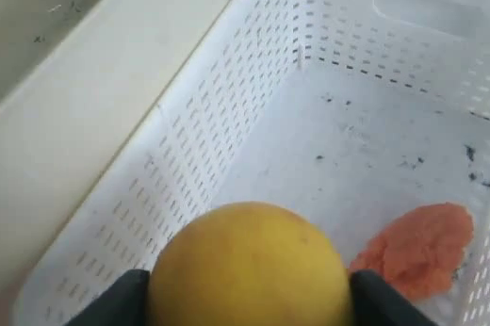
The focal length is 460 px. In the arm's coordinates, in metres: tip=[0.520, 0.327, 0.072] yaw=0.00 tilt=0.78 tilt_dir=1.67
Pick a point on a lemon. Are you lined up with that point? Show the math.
Lemon: pixel (250, 279)
Spot straight below the gripper: (245, 297)
Gap right in the image ≈ 0.003 m
Gap up in the image ≈ -0.001 m
Image right, in the arm's axes = (cos(yaw), sin(yaw)) = (cos(0.00), sin(0.00)) = (1.000, 0.000)
Image up, in the arm's axes = (-sin(yaw), cos(yaw)) = (0.000, 1.000)
Move = gap right · image right + gap up · image up = 0.003 · (1.000, 0.000) + (-0.001) · (0.000, 1.000) = (0.003, -0.001) m
New position = tip + move = (0.520, 0.327) + (0.003, -0.001) = (0.523, 0.326) m
Distance to move = √(0.003² + (-0.001)²) = 0.003 m
Lined up (within 0.02 m)? 0.003 < 0.02, so yes
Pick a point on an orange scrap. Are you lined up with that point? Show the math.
Orange scrap: pixel (415, 251)
Spot straight below the gripper: (245, 297)
Gap right in the image ≈ 0.064 m
Gap up in the image ≈ 0.031 m
Image right, in the arm's axes = (cos(yaw), sin(yaw)) = (cos(0.00), sin(0.00)) = (1.000, 0.000)
Image up, in the arm's axes = (-sin(yaw), cos(yaw)) = (0.000, 1.000)
Move = gap right · image right + gap up · image up = 0.064 · (1.000, 0.000) + 0.031 · (0.000, 1.000) = (0.064, 0.031) m
New position = tip + move = (0.520, 0.327) + (0.064, 0.031) = (0.584, 0.358) m
Distance to move = √(0.064² + 0.031²) = 0.071 m
Lined up (within 0.02 m)? 0.071 ≥ 0.02, so no
